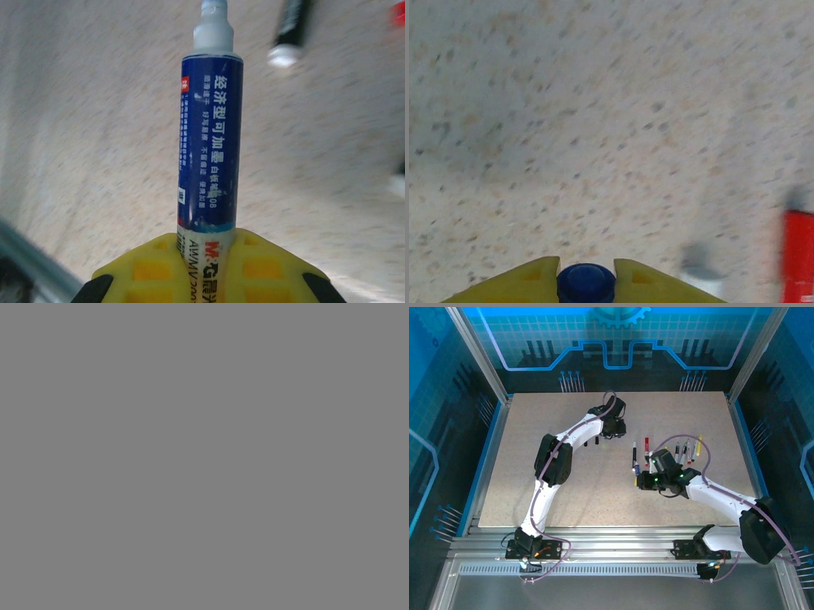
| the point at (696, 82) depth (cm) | 16 |
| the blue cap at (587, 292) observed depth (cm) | 8 |
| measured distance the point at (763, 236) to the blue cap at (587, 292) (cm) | 12 |
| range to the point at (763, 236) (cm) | 18 |
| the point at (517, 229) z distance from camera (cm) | 13 |
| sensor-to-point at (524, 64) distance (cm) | 13 |
